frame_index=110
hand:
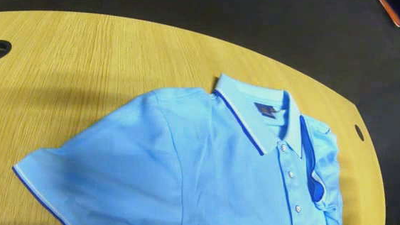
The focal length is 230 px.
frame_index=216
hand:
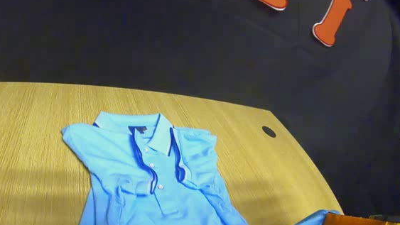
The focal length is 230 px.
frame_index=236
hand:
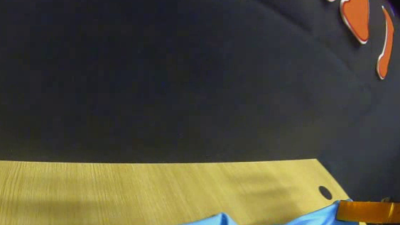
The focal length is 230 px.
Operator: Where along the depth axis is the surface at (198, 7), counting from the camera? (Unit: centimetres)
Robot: 24.4
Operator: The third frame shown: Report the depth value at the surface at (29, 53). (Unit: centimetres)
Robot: 18.2
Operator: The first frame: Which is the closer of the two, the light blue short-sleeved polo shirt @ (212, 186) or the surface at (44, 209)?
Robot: surface at (44, 209)
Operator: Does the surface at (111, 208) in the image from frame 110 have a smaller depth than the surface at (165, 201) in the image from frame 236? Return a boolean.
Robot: True
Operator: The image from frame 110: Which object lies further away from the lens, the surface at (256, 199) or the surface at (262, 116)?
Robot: surface at (262, 116)
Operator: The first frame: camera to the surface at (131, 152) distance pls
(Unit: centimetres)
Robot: 19.0
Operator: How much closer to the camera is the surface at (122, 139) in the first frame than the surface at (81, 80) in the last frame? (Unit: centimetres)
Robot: 3.7
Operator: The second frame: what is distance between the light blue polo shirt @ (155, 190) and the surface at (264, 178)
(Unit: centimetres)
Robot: 28.4
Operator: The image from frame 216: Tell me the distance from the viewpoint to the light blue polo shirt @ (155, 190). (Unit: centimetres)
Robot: 33.5
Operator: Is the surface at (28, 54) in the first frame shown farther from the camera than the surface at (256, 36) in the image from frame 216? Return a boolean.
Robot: False
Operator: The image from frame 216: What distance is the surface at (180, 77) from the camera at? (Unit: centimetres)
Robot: 64.8
